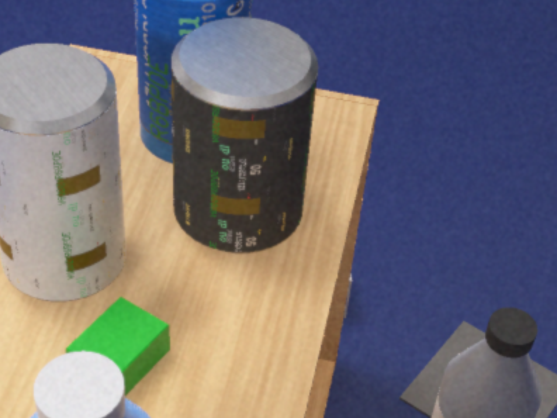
Along the camera's viewing axis, the block near <125, 339> is 20.3 inches out.
distance from the block near <125, 339> to the can near <52, 169> is roughly 3.6 inches
From where the picture was taken, the can near <52, 169> is about 19.3 inches away.
Between the point at <411, 328> and the point at <545, 71>, the more distant from the lens is the point at <545, 71>.
